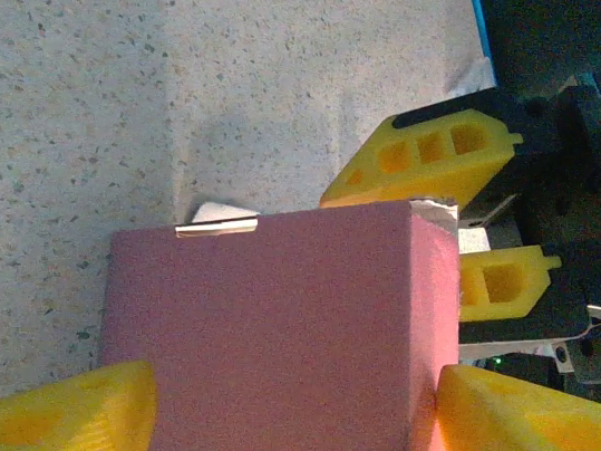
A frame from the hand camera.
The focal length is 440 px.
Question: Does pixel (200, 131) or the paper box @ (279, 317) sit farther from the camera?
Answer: Pixel (200, 131) lies farther out.

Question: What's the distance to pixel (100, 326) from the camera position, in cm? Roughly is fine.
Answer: Approximately 17 cm.

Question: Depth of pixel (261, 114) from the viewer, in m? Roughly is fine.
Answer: 0.24 m or so.

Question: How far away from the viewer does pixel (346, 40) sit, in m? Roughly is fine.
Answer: Approximately 0.31 m.

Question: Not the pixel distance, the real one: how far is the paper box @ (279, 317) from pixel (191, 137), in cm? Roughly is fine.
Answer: Best guess: 13 cm.

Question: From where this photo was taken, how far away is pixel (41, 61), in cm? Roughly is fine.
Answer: Maybe 15 cm.

